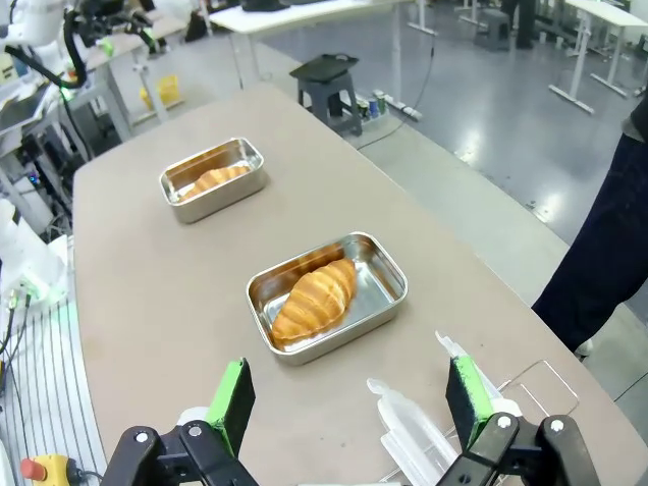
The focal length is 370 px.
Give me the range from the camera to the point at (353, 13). Approx. 1.551 m
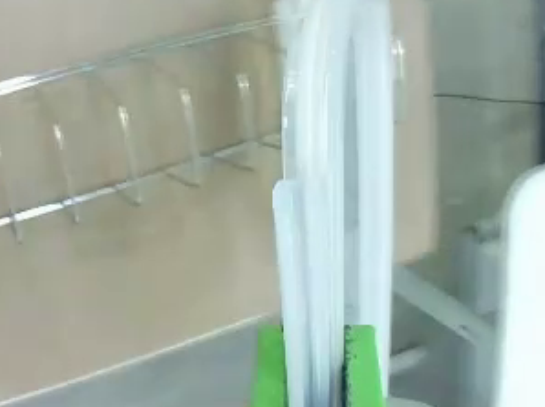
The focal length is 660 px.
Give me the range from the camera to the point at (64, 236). Approx. 0.456 m
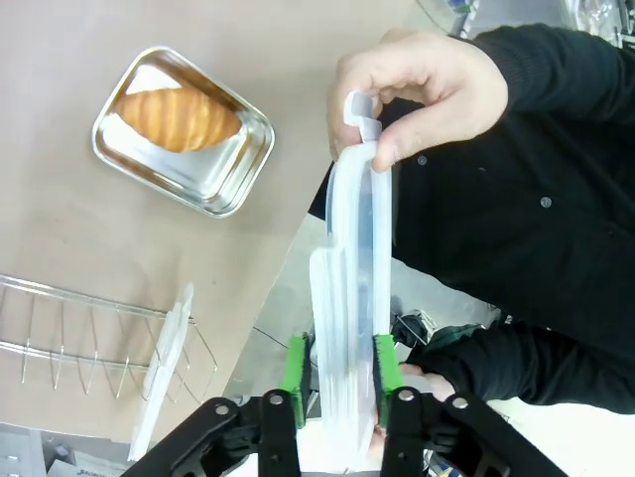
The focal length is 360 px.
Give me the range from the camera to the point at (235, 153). Approx. 0.436 m
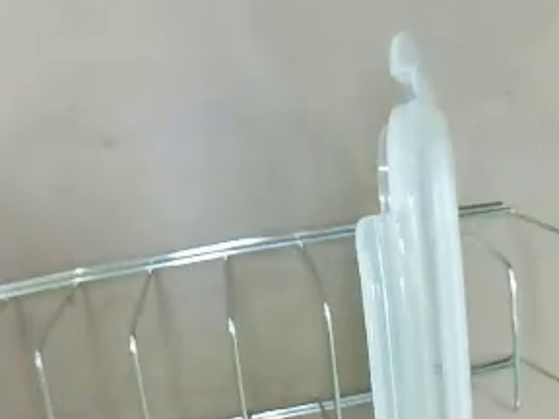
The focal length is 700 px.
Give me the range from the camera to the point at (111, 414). Approx. 0.350 m
